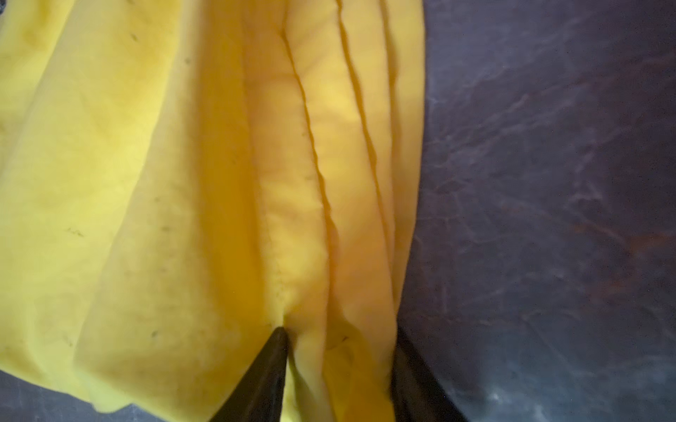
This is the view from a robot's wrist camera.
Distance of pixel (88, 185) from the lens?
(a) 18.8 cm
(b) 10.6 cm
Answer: (b)
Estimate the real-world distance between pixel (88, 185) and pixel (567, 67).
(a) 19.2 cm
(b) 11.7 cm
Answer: (a)
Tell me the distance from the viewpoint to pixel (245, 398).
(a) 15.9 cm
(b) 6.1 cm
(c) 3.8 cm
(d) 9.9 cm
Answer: (b)
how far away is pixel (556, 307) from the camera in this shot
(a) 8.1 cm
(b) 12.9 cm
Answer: (a)
